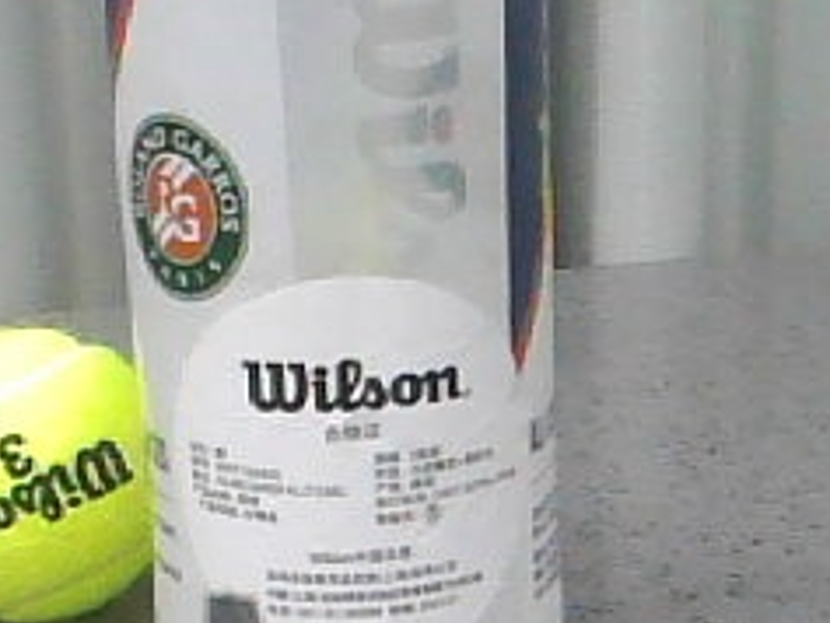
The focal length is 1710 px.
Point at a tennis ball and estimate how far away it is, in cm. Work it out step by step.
Pixel: (19, 491)
Opposite edges: (17, 330), (17, 621)
Span in the image = 621 - 330 = 291 px
Real span ≈ 6.5 cm
Distance from the camera = focal length × real span / span in the image = 1710 × 6.5 / 291 = 38.2 cm
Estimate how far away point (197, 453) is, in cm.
28.6
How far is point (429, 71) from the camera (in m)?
0.260
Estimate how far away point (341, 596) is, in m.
0.281
